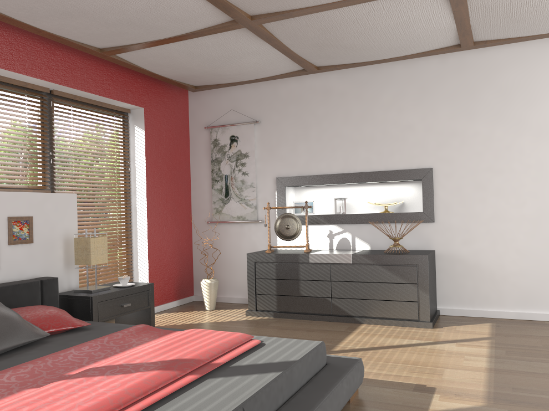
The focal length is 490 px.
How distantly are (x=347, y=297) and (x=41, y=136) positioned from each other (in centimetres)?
295

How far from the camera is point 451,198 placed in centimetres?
453

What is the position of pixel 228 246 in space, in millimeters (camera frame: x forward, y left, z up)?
(5512, 513, -457)

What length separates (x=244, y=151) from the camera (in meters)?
5.41

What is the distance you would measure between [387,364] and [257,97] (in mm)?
3247

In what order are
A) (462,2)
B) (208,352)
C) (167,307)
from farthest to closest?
(167,307) > (462,2) > (208,352)

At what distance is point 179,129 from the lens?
219 inches

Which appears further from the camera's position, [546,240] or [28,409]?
[546,240]

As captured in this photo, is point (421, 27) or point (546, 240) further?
point (546, 240)

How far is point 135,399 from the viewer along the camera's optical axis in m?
1.75

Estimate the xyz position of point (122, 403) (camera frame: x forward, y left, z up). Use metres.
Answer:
(1.71, 0.53, -0.69)

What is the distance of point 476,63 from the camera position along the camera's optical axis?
4447 mm

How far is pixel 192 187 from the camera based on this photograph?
572 centimetres

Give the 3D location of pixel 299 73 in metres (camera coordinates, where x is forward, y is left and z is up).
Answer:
(4.87, -0.25, 1.30)

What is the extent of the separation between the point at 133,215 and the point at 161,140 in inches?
33.5

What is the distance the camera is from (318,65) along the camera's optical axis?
4.69 m

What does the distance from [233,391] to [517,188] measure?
343 cm

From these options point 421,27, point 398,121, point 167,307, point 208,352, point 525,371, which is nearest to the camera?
point 208,352

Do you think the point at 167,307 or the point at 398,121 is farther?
the point at 167,307

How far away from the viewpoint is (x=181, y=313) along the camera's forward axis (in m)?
4.97

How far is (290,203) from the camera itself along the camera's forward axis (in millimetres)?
5337

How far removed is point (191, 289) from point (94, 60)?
267 cm

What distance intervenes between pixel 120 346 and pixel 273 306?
2.32 m
